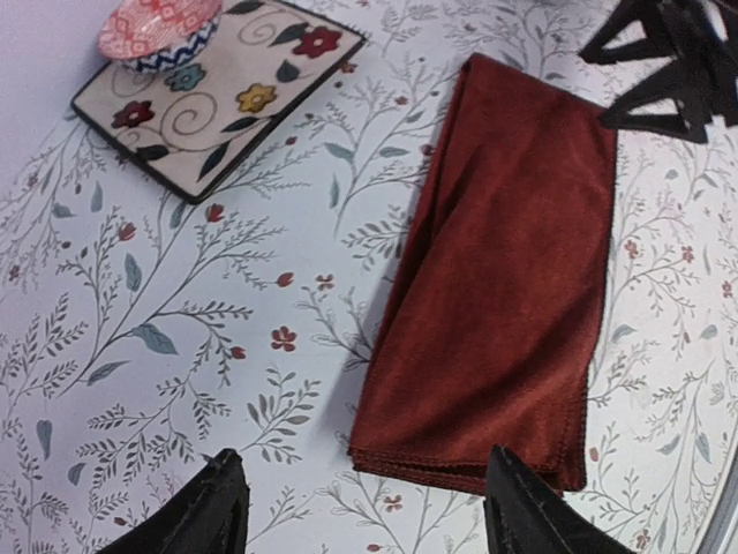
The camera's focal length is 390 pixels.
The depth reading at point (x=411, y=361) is 23.0 cm.
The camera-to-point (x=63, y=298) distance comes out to 24.2 cm.
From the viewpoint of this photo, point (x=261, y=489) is 21.2 cm away.
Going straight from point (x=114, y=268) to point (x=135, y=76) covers 18.9 cm.
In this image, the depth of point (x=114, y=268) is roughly 25.1 cm.
